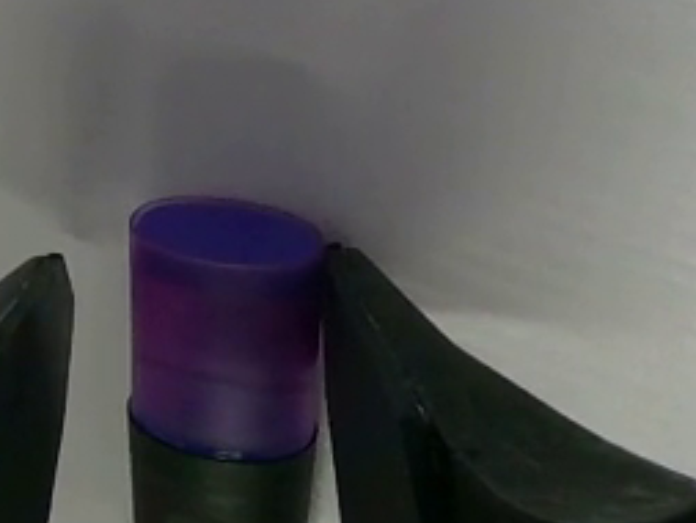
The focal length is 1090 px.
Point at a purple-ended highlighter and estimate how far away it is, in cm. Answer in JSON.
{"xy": [224, 273], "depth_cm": 13.4}
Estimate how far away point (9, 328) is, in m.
0.111
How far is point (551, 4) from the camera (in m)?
0.126
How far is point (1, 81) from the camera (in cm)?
15.0
